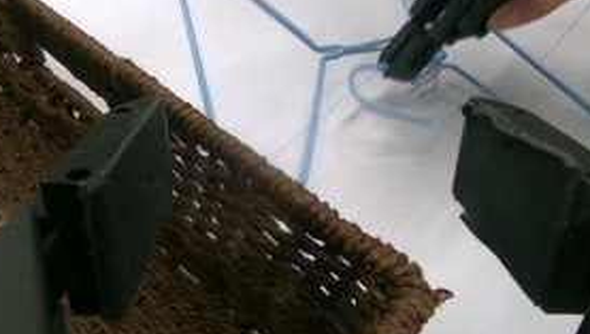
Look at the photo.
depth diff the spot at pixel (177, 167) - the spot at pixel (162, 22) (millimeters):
-194
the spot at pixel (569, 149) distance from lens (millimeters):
84
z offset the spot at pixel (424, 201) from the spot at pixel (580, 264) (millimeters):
218
